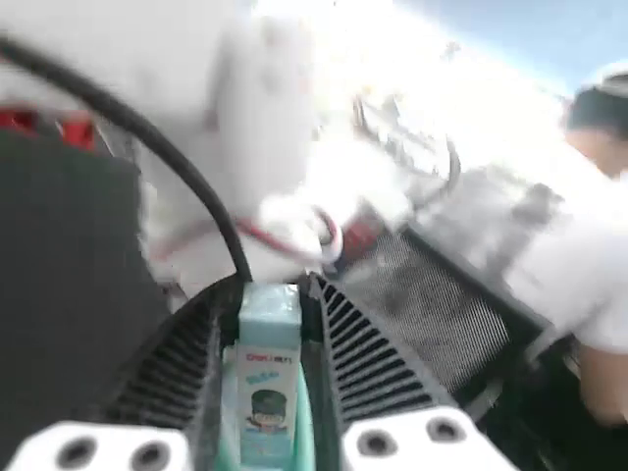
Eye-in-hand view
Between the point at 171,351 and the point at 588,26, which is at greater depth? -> the point at 588,26
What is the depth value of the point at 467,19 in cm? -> approx. 210.6 centimeters
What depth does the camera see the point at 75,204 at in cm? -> approx. 50.7 centimeters
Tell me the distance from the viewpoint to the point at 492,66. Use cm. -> approx. 202.8 centimeters
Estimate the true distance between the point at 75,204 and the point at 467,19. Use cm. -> approx. 212.7 centimeters
